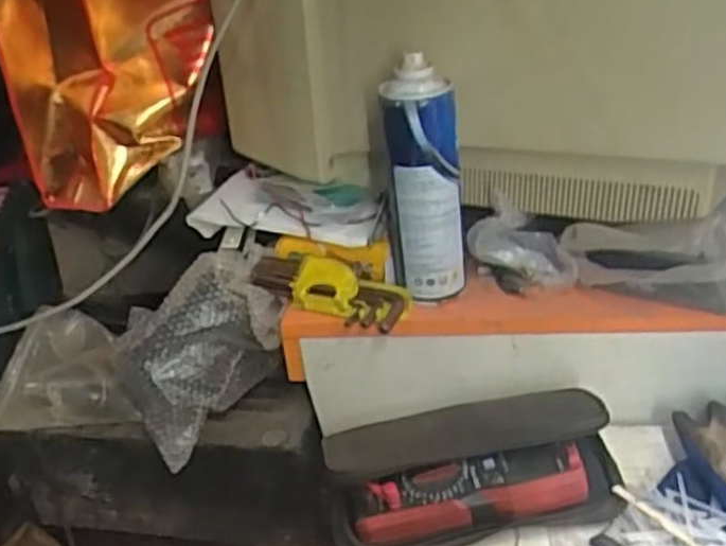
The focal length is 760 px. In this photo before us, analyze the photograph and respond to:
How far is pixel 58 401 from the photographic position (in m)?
0.806

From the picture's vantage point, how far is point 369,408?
0.726m

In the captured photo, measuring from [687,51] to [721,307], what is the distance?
0.238 m

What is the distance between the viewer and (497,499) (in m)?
0.582

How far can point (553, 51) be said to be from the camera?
0.689 m

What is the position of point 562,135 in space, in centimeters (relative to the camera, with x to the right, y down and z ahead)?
(20.7, -14.3, 78.4)

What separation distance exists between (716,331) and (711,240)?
86 millimetres

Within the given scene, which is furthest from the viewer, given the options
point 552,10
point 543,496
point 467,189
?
point 467,189

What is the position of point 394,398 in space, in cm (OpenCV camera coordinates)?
(3.0, 11.8, 71.6)

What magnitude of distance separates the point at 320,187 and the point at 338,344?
161mm

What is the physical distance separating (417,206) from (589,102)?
0.740ft

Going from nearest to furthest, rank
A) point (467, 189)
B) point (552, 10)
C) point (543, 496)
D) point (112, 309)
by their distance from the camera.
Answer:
1. point (543, 496)
2. point (552, 10)
3. point (467, 189)
4. point (112, 309)

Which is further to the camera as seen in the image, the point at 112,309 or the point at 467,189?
the point at 112,309

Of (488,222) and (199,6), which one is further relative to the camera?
(199,6)

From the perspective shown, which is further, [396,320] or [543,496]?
[396,320]

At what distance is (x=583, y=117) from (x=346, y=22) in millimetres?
257

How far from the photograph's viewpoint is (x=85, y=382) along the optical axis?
0.812 m

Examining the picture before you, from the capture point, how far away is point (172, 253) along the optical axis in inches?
34.91

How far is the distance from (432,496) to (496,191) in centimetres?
27.3

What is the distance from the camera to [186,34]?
80.1 cm

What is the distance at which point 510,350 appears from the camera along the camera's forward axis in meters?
0.680

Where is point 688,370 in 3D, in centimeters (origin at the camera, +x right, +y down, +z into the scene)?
(28.8, 8.6, 66.3)

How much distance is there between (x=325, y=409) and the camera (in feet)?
2.399
